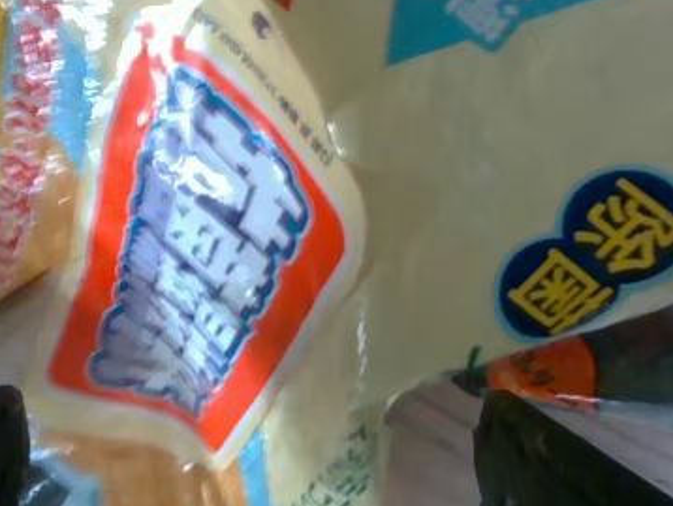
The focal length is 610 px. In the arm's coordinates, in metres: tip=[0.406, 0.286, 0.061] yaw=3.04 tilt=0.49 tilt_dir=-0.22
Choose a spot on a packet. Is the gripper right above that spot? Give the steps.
Packet: at (401, 172)
Where the gripper would land: (261, 402)
Offset right in the picture ~ 0.021 m
Offset up in the picture ~ 0.046 m
Picture right, in the arm's axes = (cos(yaw), sin(yaw)) = (cos(3.04), sin(3.04)) = (-0.995, 0.101)
Picture up, in the arm's axes = (-sin(yaw), cos(yaw)) = (-0.101, -0.995)
Move = offset right * picture right + offset up * picture up = 0.021 * (-0.995, 0.101) + 0.046 * (-0.101, -0.995) = (-0.026, -0.044) m
Target = tip + move = (0.406, 0.286) + (-0.026, -0.044) = (0.380, 0.242) m
Distance to move = sqrt((-0.026)**2 + (-0.044)**2) = 0.051 m
Lined up (within 0.02 m)? 0.051 >= 0.02, so no
